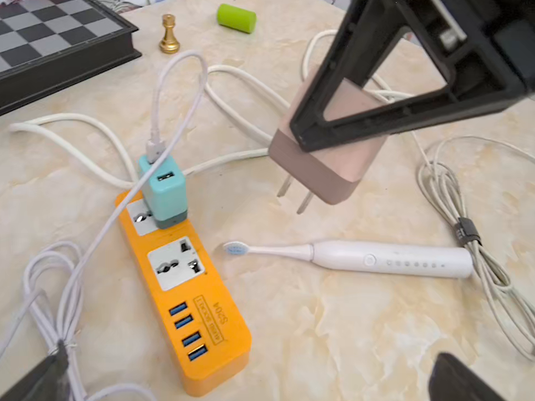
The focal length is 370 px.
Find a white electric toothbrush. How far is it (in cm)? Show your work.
Location: (386, 259)
Opposite edges: (223, 248), (473, 264)
Size in pixels = sqrt((473 - 223)^2 + (264 - 248)^2) = 251 px
True size: about 21.0 cm
Distance = focal length * true size / size in pixels = 370 * 21.0 / 251 = 31.0 cm
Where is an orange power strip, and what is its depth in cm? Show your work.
Location: (230, 342)
Opposite edges: (151, 301), (219, 274)
Size in pixels = sqrt((219 - 151)^2 + (301 - 274)^2) = 73 px
True size: about 5.0 cm
Distance = focal length * true size / size in pixels = 370 * 5.0 / 73 = 25.3 cm
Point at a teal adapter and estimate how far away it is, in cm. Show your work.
Location: (164, 193)
Opposite edges: (156, 172), (181, 221)
Size in pixels = sqrt((181 - 156)^2 + (221 - 172)^2) = 55 px
True size: about 4.3 cm
Distance = focal length * true size / size in pixels = 370 * 4.3 / 55 = 28.9 cm
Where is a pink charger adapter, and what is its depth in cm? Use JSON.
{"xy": [328, 166], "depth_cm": 15.2}
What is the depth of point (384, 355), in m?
0.28
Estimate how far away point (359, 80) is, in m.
0.17
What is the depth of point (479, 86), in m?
0.11
